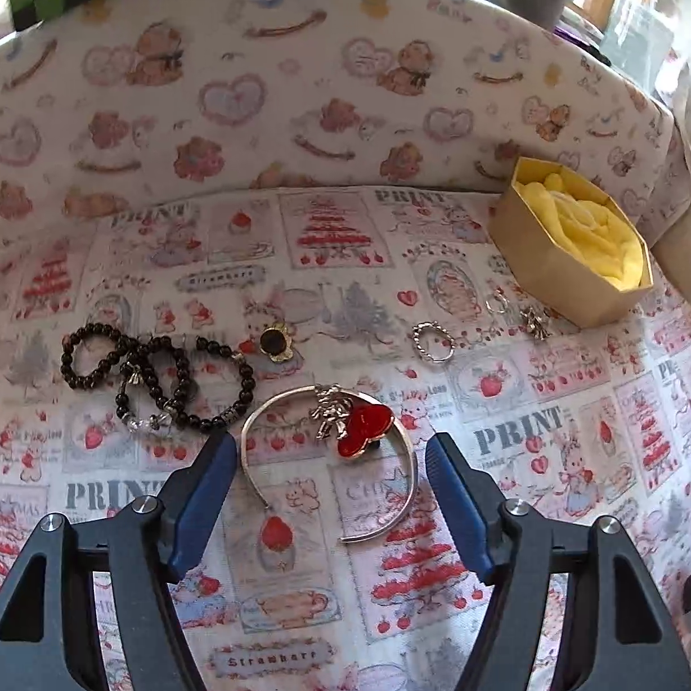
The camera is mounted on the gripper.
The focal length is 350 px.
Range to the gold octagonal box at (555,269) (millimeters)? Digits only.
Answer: 159
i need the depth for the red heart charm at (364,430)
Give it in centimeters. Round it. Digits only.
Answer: 13
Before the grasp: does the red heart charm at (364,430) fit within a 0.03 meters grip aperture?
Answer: Yes
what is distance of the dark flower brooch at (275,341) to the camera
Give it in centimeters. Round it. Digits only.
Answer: 15
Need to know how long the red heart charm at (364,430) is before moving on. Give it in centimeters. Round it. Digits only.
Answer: 2
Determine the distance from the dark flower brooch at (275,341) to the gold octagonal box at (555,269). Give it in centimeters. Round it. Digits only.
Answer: 16
